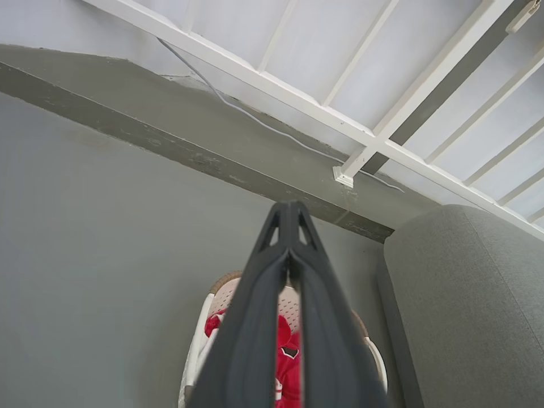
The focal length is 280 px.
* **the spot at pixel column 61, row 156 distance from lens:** 57 centimeters
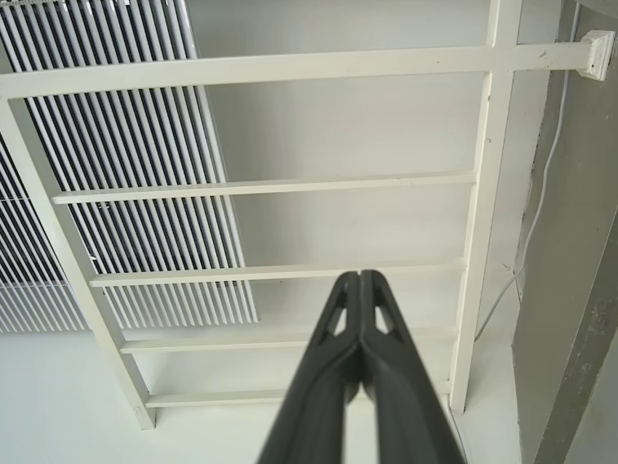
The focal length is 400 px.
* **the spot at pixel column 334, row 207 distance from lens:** 104 centimeters
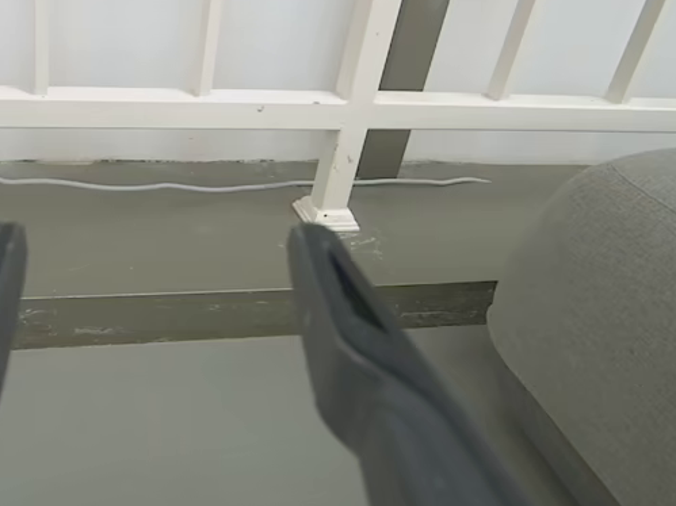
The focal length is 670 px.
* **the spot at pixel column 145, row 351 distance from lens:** 76 centimeters
